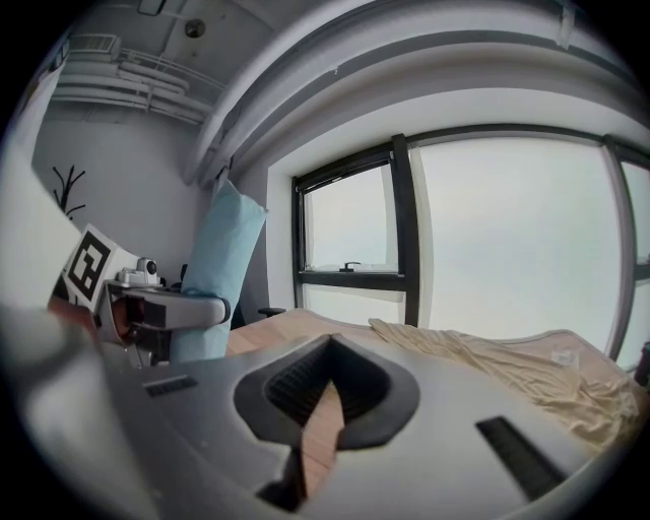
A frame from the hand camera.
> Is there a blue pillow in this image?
yes
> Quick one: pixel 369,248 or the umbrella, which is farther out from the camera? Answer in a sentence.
I don't see the umbrella anywhere in the frame.
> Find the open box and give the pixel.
I'd need a view that shows the open box, and this one doesn't.
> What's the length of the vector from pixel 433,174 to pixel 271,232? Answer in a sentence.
Measured in 3D, the distance from pixel 433,174 to pixel 271,232 is 1.185 m.
